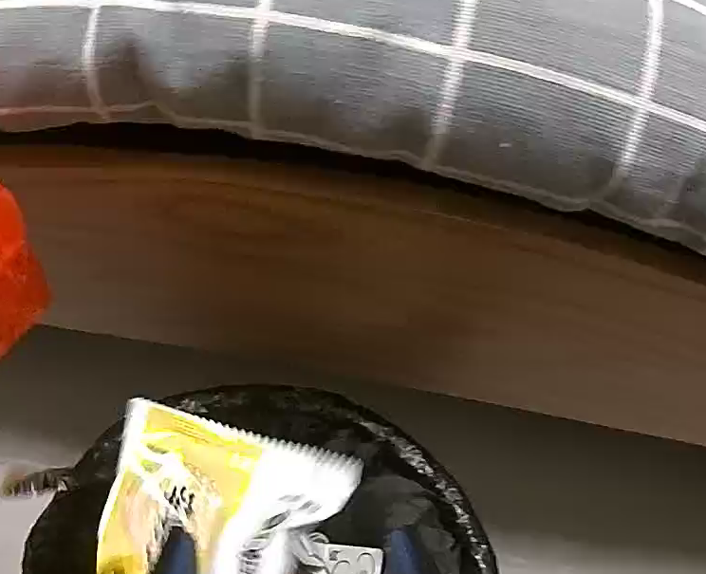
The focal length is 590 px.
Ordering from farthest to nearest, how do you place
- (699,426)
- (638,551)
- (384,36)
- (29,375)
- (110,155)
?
1. (29,375)
2. (638,551)
3. (699,426)
4. (110,155)
5. (384,36)

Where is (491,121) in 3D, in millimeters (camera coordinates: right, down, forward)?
(36, -44, 145)

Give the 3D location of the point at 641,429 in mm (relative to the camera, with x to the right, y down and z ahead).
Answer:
(190, 84, 340)

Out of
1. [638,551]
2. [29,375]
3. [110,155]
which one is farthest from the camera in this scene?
[29,375]

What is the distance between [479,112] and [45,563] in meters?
0.316

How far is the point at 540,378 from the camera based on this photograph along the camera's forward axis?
0.306m

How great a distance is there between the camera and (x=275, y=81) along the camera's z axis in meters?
0.146

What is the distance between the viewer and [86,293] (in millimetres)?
304

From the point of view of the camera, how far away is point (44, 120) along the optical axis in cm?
16.2

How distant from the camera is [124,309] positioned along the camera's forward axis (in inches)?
12.38

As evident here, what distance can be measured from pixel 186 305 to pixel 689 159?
0.802 feet

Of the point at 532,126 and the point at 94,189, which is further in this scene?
the point at 94,189

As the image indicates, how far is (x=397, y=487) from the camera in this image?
1.138ft

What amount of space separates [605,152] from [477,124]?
3.5 centimetres

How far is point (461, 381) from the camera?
32.6 cm

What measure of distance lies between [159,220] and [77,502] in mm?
184

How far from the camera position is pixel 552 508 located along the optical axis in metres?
0.559

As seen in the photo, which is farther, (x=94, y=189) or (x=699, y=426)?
(x=699, y=426)

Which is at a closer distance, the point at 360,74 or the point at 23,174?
the point at 360,74

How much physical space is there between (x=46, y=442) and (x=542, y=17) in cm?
61.7

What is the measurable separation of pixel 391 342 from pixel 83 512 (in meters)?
0.206

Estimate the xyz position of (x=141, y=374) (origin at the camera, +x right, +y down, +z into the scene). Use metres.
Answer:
(-0.230, 0.091, 0.604)

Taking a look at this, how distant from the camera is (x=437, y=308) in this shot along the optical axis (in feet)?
0.859
